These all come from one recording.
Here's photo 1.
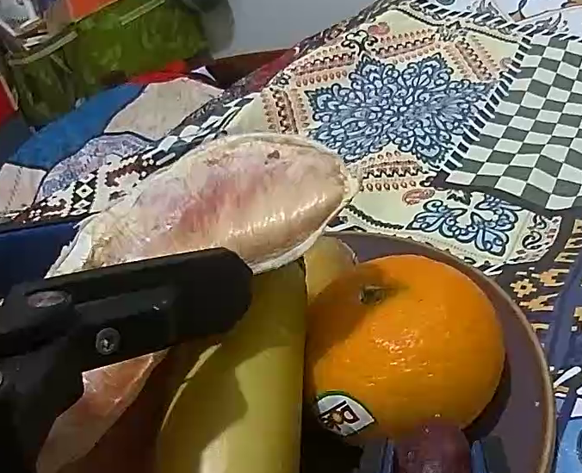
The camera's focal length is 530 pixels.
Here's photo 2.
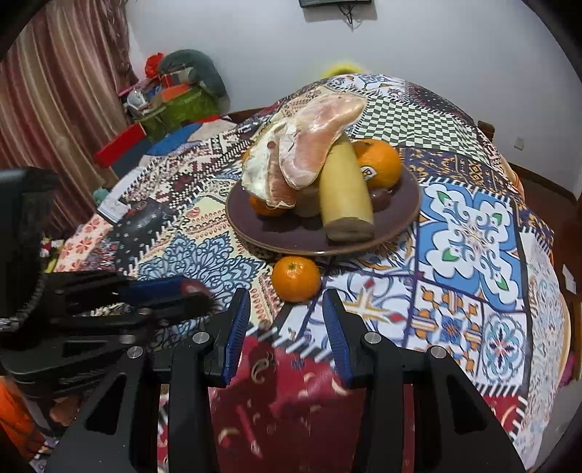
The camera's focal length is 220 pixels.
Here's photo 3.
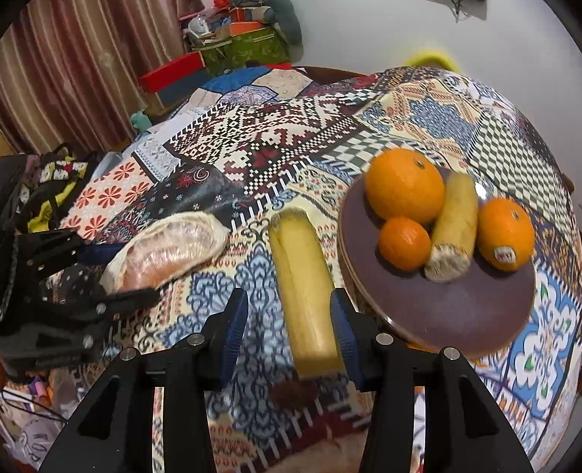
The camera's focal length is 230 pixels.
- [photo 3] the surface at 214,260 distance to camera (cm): 17
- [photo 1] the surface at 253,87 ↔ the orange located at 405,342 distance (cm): 45
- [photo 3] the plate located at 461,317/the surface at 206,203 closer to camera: plate located at 461,317
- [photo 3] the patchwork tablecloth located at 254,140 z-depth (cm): 23
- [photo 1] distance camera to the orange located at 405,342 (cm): 13
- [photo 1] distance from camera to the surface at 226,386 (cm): 12
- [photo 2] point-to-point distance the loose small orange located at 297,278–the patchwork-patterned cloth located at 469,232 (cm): 17
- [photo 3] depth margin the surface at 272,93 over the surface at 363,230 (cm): 56
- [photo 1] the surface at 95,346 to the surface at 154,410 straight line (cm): 5
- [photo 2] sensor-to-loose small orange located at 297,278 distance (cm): 15
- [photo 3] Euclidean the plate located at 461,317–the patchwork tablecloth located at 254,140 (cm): 25
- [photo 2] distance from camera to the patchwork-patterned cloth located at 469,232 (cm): 16
